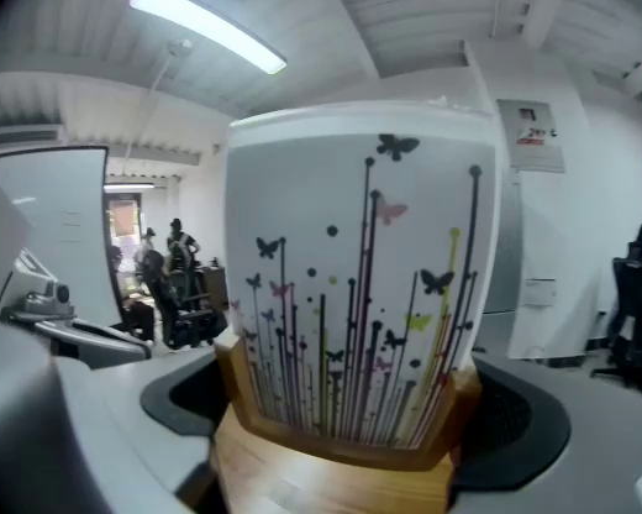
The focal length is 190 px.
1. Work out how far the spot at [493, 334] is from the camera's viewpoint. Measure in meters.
0.780 m
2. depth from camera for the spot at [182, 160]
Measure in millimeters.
3169 mm
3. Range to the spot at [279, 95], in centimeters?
184.4 cm
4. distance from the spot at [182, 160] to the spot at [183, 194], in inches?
31.4 in
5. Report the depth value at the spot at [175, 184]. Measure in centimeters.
387.2 cm
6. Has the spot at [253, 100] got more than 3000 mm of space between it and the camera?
Nope
